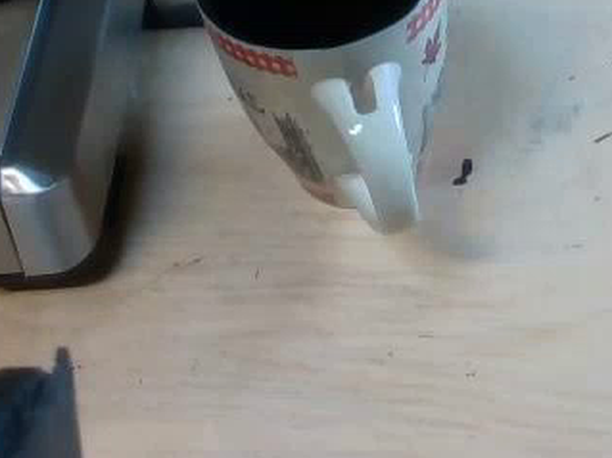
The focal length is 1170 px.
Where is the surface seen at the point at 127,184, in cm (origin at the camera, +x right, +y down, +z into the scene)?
(-7.1, -1.8, 47.2)

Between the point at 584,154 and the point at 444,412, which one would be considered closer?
the point at 444,412

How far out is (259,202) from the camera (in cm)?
45.5

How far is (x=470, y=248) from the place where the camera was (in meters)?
0.426

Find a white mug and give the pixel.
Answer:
(323, 39)

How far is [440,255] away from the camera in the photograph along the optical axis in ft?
1.398

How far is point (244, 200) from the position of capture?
457 mm

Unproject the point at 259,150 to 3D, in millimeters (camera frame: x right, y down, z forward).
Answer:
(-19, -32, 471)

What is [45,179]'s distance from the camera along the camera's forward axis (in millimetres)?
406

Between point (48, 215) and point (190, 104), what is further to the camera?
point (190, 104)

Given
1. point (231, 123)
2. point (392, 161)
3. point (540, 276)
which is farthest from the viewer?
point (231, 123)

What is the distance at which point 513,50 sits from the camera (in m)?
0.481

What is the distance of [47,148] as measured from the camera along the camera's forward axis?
16.32 inches

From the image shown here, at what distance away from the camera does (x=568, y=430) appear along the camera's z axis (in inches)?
14.83

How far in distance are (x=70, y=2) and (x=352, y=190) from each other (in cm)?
14.1

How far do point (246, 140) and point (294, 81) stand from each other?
0.112 meters

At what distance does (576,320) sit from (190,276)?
0.466ft
